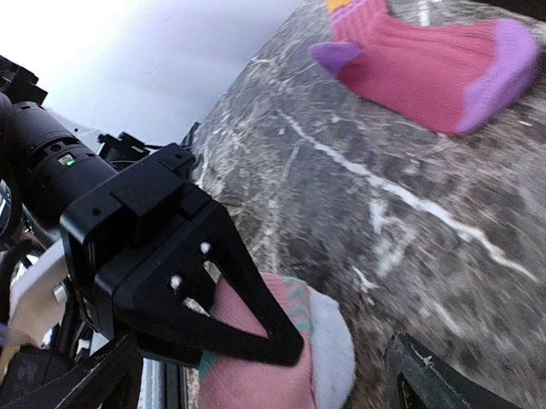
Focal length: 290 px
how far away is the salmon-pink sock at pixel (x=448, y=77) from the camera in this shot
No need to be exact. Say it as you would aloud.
Thirteen centimetres.
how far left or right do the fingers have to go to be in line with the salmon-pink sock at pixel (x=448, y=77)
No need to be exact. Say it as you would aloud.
Ten centimetres right.
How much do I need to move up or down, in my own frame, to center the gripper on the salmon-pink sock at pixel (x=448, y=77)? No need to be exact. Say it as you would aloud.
Ten centimetres up.
